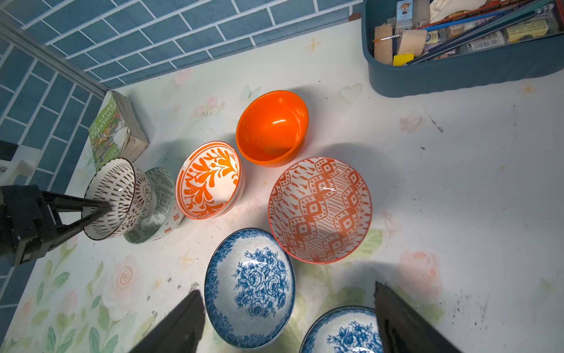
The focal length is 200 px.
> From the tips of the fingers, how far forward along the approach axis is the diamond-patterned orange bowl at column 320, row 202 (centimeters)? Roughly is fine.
approx. 17 centimeters
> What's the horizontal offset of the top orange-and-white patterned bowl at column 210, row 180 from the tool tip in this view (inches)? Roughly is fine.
5 inches left
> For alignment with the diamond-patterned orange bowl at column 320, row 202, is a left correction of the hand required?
no
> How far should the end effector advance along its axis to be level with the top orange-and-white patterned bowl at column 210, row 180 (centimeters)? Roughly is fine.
approx. 24 centimeters
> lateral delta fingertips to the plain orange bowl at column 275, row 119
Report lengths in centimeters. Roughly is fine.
2 centimeters left
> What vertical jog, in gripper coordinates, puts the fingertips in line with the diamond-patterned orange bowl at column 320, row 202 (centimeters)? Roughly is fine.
6 centimeters down
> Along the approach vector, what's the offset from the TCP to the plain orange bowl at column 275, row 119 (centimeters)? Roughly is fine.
approx. 27 centimeters
